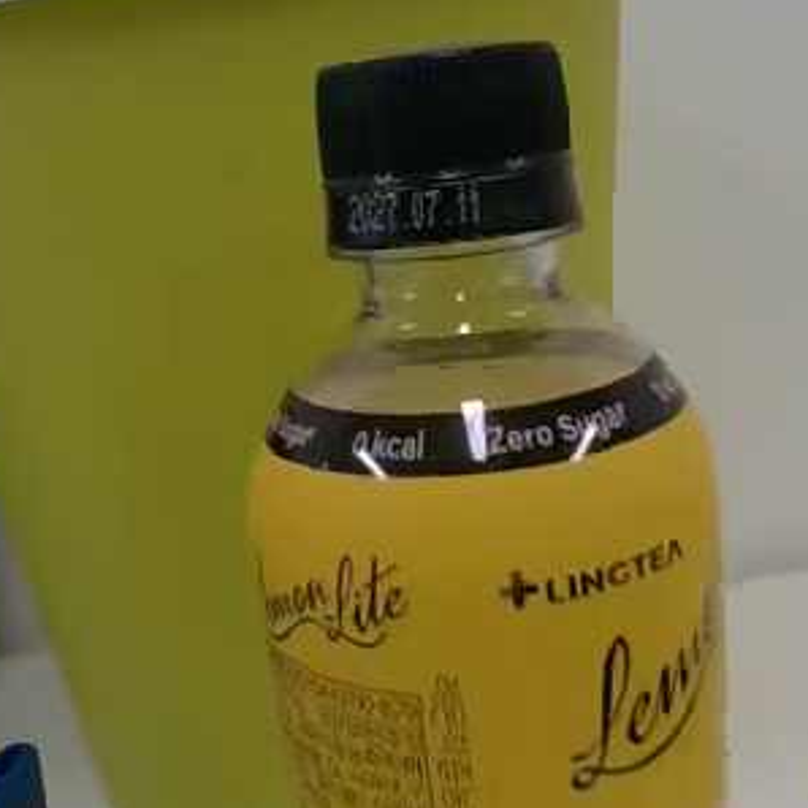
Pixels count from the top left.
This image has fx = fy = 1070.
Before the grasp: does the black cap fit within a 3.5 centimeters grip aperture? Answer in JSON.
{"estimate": true}
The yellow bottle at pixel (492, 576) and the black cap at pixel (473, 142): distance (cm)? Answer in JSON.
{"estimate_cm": 4.8}
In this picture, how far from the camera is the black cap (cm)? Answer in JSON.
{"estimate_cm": 11.9}
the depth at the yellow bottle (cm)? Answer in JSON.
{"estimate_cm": 11.6}
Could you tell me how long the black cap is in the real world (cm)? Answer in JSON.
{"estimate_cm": 3.0}
